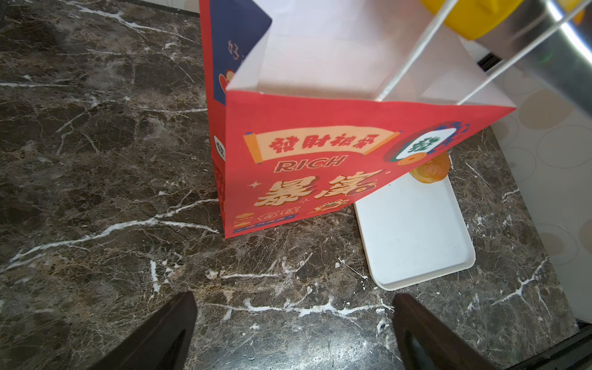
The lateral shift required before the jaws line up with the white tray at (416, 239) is 24.9 cm to the right.
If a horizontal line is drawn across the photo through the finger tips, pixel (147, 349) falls below it.
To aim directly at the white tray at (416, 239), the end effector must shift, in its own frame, down.
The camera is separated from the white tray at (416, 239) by 42.0 cm.
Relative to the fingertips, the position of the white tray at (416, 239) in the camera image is higher.
